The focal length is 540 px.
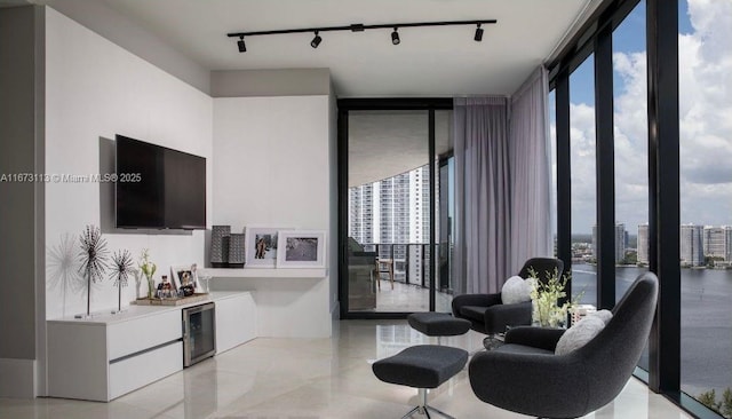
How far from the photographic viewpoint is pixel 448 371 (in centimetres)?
288

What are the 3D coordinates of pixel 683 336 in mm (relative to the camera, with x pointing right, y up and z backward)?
(2074, -826, -3549)

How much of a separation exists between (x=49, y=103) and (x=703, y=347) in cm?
482

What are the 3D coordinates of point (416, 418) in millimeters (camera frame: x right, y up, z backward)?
(296, -1214, -3158)

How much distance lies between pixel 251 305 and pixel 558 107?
12.5 ft

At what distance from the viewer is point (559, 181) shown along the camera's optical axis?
5.68m

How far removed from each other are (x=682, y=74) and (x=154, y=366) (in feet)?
13.8

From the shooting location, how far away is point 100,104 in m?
4.09

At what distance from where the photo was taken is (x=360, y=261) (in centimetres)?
707

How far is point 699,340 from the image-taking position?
12.7 feet

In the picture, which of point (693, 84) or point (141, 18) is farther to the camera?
point (141, 18)

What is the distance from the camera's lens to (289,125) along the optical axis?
19.1 ft

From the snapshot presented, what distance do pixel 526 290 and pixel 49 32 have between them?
4.13m

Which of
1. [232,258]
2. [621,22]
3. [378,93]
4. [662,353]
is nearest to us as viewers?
[662,353]

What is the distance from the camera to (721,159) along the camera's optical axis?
11.2 ft

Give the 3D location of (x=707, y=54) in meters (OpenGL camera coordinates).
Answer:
(2.21, 1.00, -3.52)

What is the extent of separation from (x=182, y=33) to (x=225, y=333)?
9.02ft

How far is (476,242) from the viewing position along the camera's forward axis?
685 centimetres

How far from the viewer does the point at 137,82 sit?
4.57 metres

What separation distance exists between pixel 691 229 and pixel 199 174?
4241mm

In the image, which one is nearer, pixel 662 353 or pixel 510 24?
pixel 662 353

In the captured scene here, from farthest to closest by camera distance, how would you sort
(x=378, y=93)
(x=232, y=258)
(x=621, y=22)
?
(x=378, y=93)
(x=232, y=258)
(x=621, y=22)

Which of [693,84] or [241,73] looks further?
[241,73]
